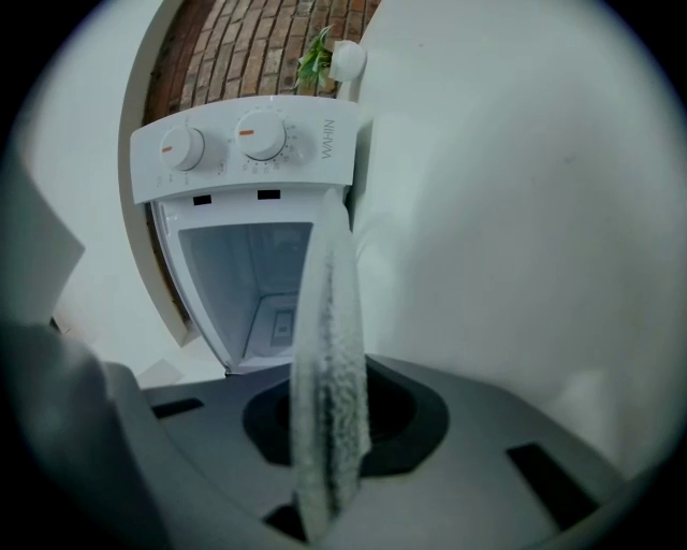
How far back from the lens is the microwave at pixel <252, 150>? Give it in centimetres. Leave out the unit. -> 9.5
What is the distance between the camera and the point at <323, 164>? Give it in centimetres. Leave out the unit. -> 12.6
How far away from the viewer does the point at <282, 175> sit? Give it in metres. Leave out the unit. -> 0.122
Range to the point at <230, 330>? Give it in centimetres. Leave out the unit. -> 27.0
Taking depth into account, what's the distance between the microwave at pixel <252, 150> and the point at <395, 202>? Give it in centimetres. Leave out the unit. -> 11.6
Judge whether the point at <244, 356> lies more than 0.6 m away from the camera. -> no
